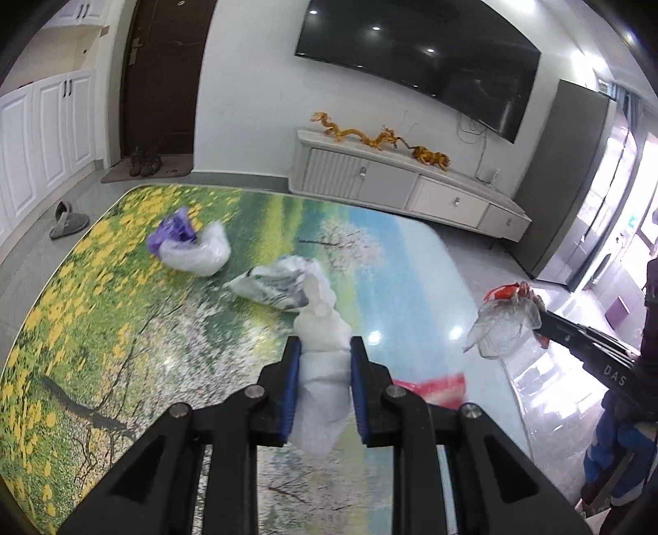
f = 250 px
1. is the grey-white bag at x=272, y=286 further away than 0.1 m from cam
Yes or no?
yes
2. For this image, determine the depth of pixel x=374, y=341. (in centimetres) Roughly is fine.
about 24 cm
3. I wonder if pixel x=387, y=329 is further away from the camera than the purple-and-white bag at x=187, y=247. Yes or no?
yes
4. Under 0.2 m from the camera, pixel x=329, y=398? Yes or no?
yes
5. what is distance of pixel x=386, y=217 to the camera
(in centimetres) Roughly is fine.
about 44 cm
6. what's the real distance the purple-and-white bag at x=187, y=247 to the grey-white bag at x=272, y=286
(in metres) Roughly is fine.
about 0.09 m
